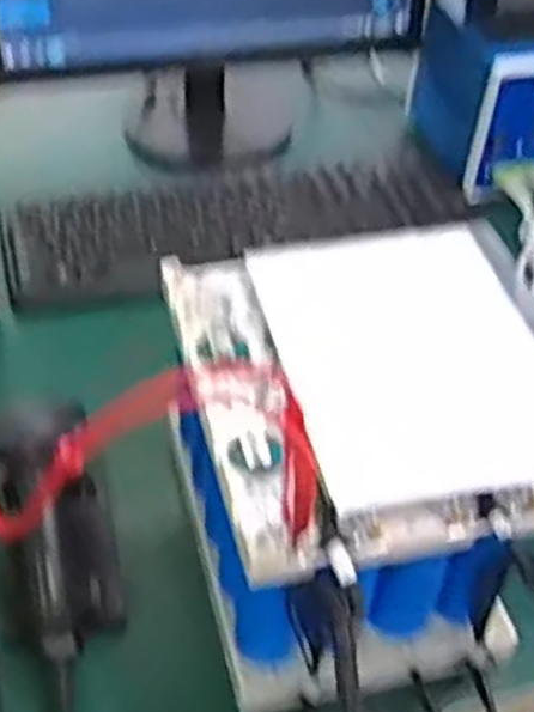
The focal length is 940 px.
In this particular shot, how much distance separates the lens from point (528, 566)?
1.488 feet

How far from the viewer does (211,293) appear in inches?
23.99

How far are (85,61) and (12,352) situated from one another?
0.320m

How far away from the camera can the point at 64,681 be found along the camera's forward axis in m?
0.535

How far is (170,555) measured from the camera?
645mm

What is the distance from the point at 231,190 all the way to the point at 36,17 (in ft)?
0.796

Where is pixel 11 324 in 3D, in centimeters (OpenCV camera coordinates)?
(-22.0, -2.7, 80.4)

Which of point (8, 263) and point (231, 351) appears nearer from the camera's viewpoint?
point (231, 351)

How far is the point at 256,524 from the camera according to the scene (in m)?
0.470

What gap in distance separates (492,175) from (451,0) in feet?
0.547

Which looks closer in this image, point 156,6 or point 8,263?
point 8,263

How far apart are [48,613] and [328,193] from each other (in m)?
0.527

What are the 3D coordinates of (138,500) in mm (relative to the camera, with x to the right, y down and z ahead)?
(-93, 104, 671)

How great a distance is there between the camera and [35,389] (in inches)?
30.69

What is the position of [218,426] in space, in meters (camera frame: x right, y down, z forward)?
(-0.027, 0.039, 0.518)

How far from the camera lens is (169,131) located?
1.070m

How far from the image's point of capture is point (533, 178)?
93.0 cm

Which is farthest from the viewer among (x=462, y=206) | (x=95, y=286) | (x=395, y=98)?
(x=395, y=98)

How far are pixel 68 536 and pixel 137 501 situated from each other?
0.347ft

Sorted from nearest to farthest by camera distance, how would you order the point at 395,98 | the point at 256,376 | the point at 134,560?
the point at 256,376 < the point at 134,560 < the point at 395,98

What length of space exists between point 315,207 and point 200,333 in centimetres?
37.1

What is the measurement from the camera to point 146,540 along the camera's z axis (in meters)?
0.652

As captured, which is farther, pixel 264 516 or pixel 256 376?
pixel 256 376
